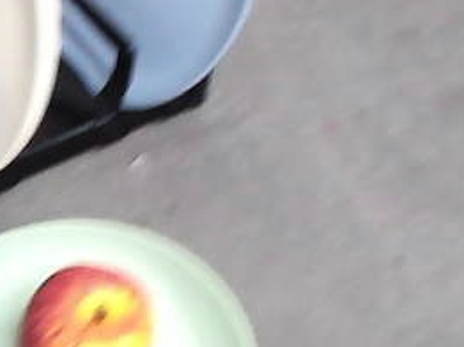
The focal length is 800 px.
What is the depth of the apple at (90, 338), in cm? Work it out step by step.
Actual size: about 7.0 cm
Edges: (20, 338), (154, 338)
Apparent size = 154 - 20 = 134 px
Depth = focal length * actual size / apparent size = 800 * 7.0 / 134 = 41.8 cm
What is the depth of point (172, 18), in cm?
56.5
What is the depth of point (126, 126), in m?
0.585
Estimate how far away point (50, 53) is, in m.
0.431
